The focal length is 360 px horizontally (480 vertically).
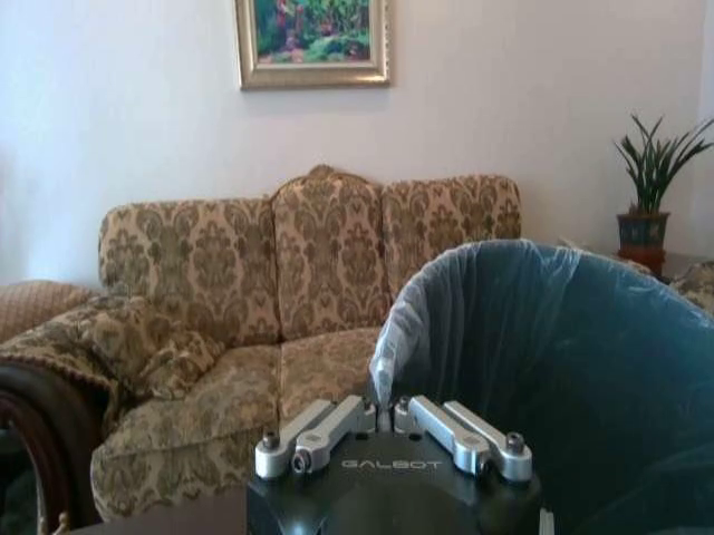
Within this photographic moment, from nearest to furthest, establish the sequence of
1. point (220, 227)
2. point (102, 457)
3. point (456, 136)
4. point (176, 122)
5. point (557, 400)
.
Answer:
point (557, 400) → point (102, 457) → point (220, 227) → point (176, 122) → point (456, 136)

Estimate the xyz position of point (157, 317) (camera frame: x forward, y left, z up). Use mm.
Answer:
(1401, 787, -137)

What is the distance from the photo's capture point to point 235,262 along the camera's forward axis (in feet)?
5.426

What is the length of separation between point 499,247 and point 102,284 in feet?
5.886

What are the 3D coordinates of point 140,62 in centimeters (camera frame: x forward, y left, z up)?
(179.0, 109.5, 77.2)

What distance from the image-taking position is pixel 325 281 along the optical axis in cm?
173.2

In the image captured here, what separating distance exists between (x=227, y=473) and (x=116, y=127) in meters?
1.468

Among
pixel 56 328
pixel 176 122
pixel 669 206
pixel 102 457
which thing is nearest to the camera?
pixel 102 457

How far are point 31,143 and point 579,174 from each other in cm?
305.0

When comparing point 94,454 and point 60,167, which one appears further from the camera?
point 60,167

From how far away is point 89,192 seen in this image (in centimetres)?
180.2

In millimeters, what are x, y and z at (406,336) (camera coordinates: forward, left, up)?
(222, -28, -30)

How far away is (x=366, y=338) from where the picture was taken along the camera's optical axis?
5.170 ft

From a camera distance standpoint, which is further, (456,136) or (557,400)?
(456,136)

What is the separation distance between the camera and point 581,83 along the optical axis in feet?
7.443

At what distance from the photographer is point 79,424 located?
41.68 inches

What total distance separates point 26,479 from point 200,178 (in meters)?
1.176

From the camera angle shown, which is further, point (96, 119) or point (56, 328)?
point (96, 119)

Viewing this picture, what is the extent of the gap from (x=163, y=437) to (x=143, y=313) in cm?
44.4

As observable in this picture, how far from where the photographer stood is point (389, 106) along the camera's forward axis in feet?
6.741

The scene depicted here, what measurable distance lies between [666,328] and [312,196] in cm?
161.6

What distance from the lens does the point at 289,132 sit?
196.2 cm

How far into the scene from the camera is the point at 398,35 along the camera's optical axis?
2.024m
